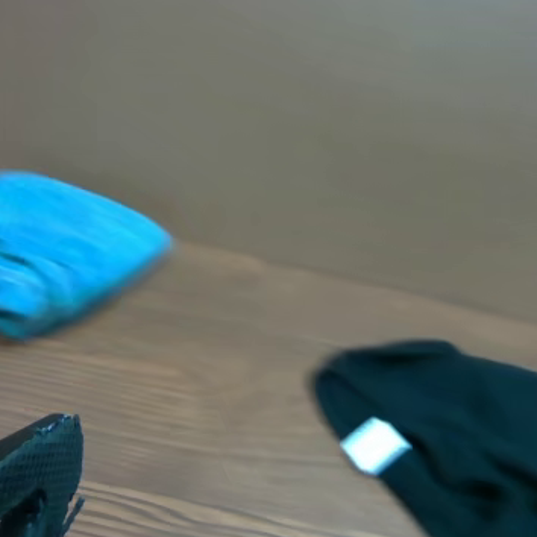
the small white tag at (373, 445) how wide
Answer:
Approximately 4.2 centimetres
